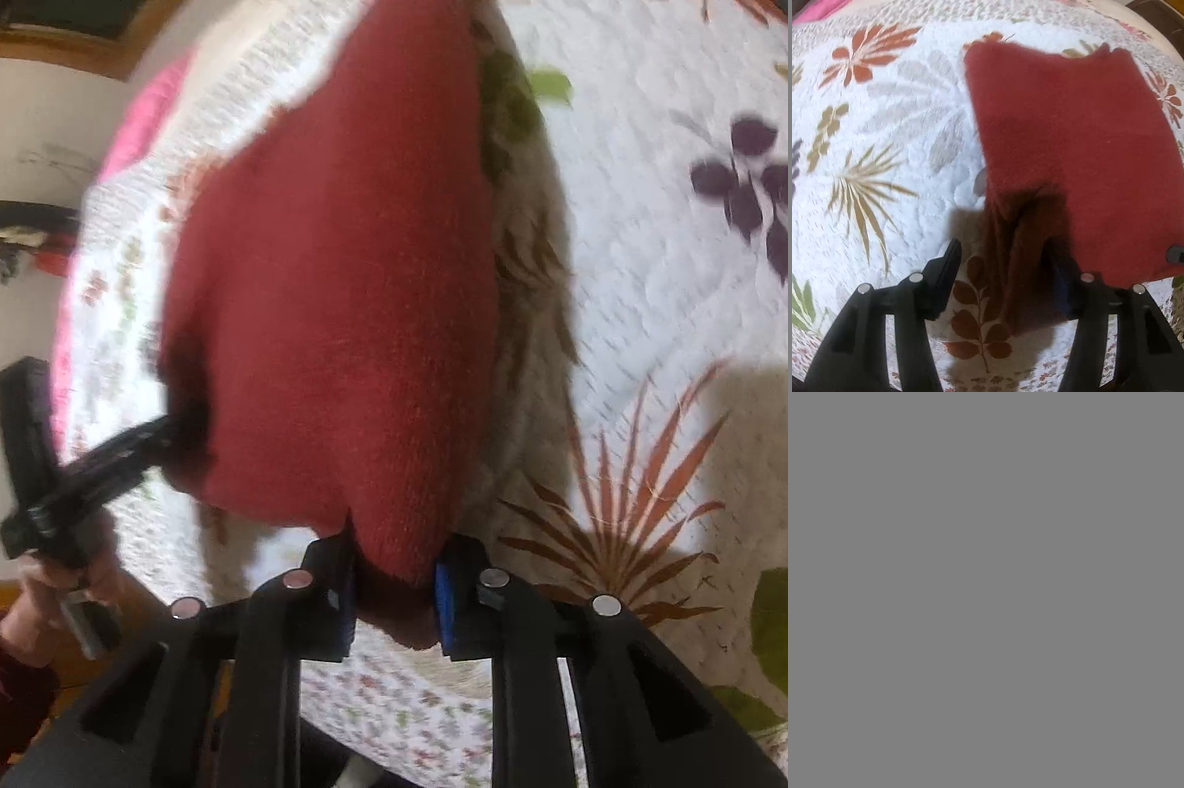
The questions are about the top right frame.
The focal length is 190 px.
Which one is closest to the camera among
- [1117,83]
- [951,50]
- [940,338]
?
[940,338]

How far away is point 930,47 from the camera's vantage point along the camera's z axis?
184 millimetres

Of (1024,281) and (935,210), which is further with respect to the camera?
(935,210)

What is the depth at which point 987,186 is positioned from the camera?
0.511 feet

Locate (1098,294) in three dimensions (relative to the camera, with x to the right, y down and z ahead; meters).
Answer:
(0.045, 0.041, 0.059)

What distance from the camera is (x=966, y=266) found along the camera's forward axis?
13.6 cm

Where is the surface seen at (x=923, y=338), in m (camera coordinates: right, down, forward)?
(-0.024, 0.051, 0.049)

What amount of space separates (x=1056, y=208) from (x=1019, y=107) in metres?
0.068

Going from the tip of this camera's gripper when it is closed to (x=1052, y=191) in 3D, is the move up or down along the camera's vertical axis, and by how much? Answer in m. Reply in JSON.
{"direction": "up", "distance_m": 0.039}

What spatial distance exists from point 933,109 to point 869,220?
0.118 m

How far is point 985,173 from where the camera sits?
0.159 m

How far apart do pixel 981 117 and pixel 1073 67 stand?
0.440 feet

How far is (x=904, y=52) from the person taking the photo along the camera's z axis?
17.8 cm

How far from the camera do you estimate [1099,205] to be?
0.399 feet

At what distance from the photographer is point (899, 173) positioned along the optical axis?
0.465ft

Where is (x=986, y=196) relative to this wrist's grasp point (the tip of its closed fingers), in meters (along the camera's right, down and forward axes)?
(-0.010, -0.037, 0.023)

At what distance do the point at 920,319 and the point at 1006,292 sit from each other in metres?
0.052

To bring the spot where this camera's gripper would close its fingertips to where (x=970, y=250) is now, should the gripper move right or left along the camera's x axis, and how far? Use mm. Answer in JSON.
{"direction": "left", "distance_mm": 23}

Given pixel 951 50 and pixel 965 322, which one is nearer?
pixel 965 322

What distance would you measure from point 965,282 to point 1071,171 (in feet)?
0.378

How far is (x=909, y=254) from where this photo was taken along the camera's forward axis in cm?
12.8

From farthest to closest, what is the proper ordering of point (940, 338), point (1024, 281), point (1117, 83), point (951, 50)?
point (951, 50), point (1117, 83), point (940, 338), point (1024, 281)

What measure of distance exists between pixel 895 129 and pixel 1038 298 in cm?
17.9

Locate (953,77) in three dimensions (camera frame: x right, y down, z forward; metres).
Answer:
(-0.042, -0.135, 0.178)

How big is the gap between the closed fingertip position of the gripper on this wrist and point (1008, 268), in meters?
0.034

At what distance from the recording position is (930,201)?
0.142 m
